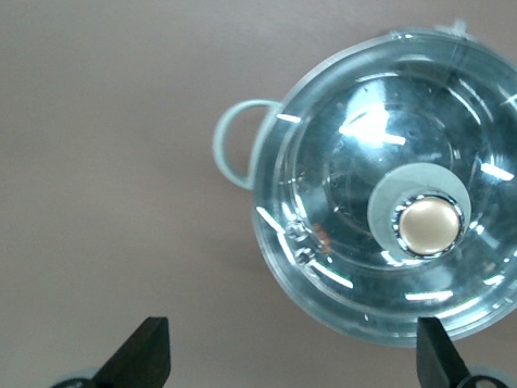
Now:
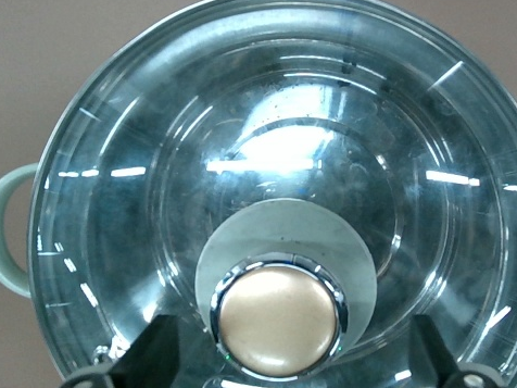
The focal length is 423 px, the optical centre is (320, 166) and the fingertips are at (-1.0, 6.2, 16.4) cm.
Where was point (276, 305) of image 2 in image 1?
[433, 217]
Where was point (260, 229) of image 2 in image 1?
[417, 178]
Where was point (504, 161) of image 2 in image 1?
out of view
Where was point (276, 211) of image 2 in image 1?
[427, 169]
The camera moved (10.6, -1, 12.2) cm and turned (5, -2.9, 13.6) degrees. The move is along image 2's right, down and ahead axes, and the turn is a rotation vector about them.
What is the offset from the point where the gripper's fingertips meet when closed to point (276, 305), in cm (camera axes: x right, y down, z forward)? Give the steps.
Match in image 1: (433, 217)
Lens distortion: small
Without the rotation = (433, 217) rotated by (-5, 2.9, -13.6) degrees = (471, 224)
Disparity in x = 471 - 276 = 195 px
Pixels from centre = 471 - 320 = 151 px
Depth = (focal length * move right - pixels from centre * move ahead) / disparity = (423 * 10.6 - 151 * 12.2) / 195 = (4483.8 - 1842.2) / 195 = 2641.6 / 195 = 13.5 cm
Right of the camera = (x - centre x) * depth / focal length = (276 - 320) * 13.5 / 423 = -1.4 cm
Down from the camera = (y - centre y) * depth / focal length = (305 - 166) * 13.5 / 423 = 4.4 cm
Offset = (right, down, depth) - fingertips = (-1.4, 4.4, 13.5) - (-1.0, 6.2, 16.4) = (-0.4, -1.8, -2.9) cm
Between the fingers? no
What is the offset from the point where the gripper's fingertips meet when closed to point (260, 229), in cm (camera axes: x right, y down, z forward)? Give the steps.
Match in image 1: (417, 178)
Lens distortion: small
Without the rotation = (417, 178) rotated by (-5, 2.9, -13.6) degrees = (445, 189)
Disparity in x = 445 - 260 = 185 px
Pixels from centre = 445 - 320 = 125 px
Depth = (focal length * move right - pixels from centre * move ahead) / disparity = (423 * 10.6 - 125 * 12.2) / 185 = (4483.8 - 1525) / 185 = 2958.8 / 185 = 16.0 cm
Right of the camera = (x - centre x) * depth / focal length = (260 - 320) * 16.0 / 423 = -2.3 cm
Down from the camera = (y - centre y) * depth / focal length = (229 - 166) * 16.0 / 423 = 2.4 cm
Offset = (right, down, depth) - fingertips = (-2.3, 2.4, 16.0) - (-1.0, 6.2, 16.4) = (-1.3, -3.8, -0.4) cm
Between the fingers? no
